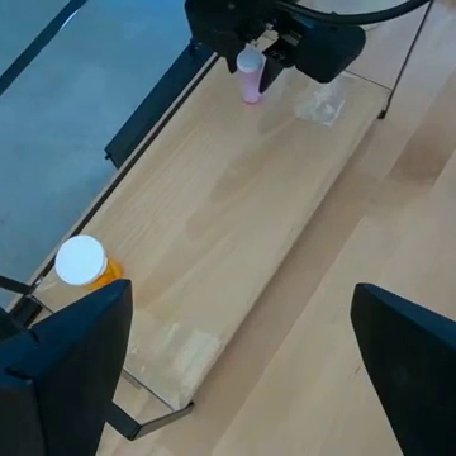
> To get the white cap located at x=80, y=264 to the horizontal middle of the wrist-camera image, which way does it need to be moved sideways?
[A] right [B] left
A
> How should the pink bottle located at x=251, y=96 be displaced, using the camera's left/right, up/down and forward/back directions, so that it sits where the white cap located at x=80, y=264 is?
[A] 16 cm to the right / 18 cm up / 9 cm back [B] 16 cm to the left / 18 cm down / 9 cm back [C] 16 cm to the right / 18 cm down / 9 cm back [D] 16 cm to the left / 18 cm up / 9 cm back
B
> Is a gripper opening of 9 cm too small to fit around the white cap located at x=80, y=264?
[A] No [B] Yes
A
